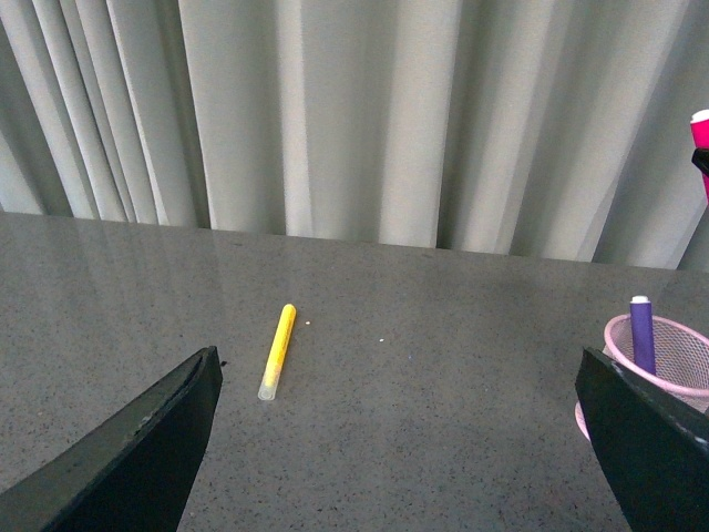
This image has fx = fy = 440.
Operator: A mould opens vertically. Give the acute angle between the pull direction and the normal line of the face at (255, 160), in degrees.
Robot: 85°.
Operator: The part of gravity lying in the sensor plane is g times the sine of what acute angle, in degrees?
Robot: 60°.
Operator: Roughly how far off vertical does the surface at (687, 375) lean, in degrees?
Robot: 4°.
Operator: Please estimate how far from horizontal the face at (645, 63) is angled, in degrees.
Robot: 88°.
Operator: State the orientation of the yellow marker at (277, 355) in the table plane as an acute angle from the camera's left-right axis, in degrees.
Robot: 86°.
